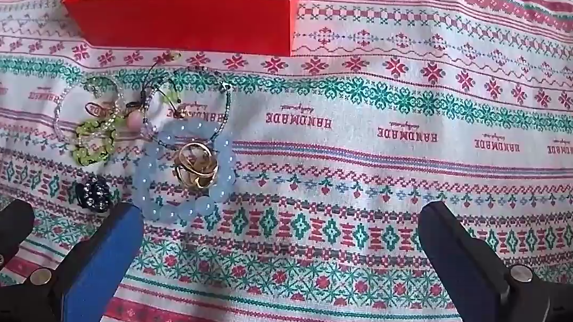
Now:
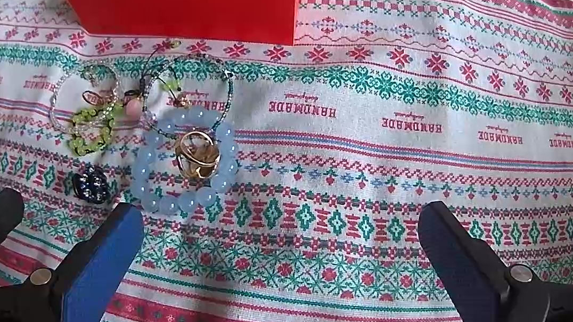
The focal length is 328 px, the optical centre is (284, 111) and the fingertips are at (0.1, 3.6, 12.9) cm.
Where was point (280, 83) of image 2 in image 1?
[277, 94]
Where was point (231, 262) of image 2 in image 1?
[228, 270]
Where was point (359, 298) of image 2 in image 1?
[352, 306]
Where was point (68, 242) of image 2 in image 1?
[72, 249]
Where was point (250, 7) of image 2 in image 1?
[247, 20]
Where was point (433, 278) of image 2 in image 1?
[426, 286]
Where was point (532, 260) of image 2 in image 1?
[529, 267]
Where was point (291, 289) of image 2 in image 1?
[285, 296]
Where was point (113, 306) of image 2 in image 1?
[115, 311]
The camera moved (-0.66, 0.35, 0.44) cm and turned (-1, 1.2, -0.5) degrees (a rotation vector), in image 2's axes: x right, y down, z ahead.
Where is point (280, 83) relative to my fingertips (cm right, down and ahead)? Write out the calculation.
Match in image 1: (277, 94)
Lens distortion: small
Without the rotation = (277, 94) rotated by (1, -1.2, 0.5) degrees = (270, 88)
Disparity in x = 270 - 280 = -10 px
Pixels from centre = 270 - 284 = -14 px
Depth = (focal length * move right - pixels from centre * move ahead) / disparity = (328 * (-0.66) - (-14) * 0.44) / (-10) = (-216.48 - (-6.16)) / (-10) = -210.32 / (-10) = 21.0 cm
Right of the camera = (x - centre x) * depth / focal length = (280 - 284) * 21.0 / 328 = -0.3 cm
Down from the camera = (y - centre y) * depth / focal length = (83 - 111) * 21.0 / 328 = -1.8 cm
From the fingertips = (right, down, depth) - fingertips = (-0.3, -1.8, 21.0) - (0.1, 3.6, 12.9) = (-0.4, -5.4, 8.1) cm
Between the fingers? no
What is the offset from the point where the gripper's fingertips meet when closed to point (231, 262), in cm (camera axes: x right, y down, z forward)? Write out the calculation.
Match in image 1: (228, 270)
Lens distortion: too large to triangulate
Depth: about 15.8 cm
Right of the camera: about -2.8 cm
Down from the camera: about 8.0 cm
From the fingertips = (right, down, depth) - fingertips = (-2.8, 8.0, 15.8) - (0.1, 3.6, 12.9) = (-2.9, 4.4, 2.9) cm
Between the fingers? no
